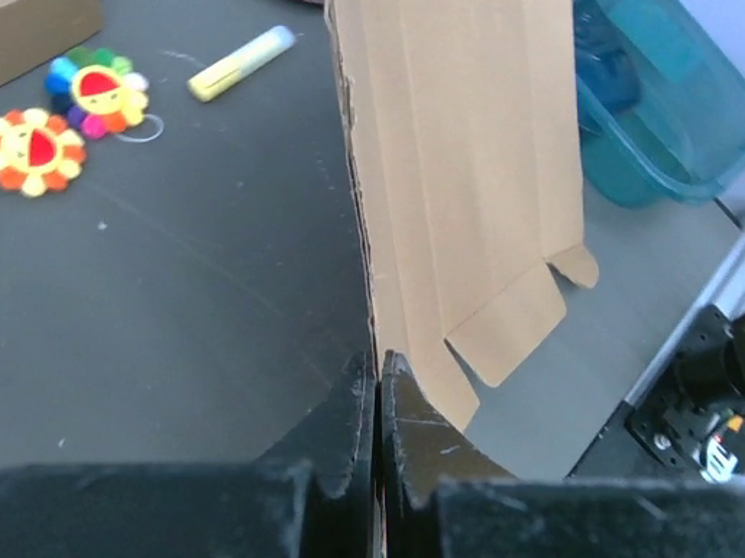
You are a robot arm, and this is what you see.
> Grasp planning: width of the small colourful toy seen at (x=97, y=87)?
7.2cm
> Quick one: depth of the small colourful toy seen at (x=97, y=87)?
44.3cm
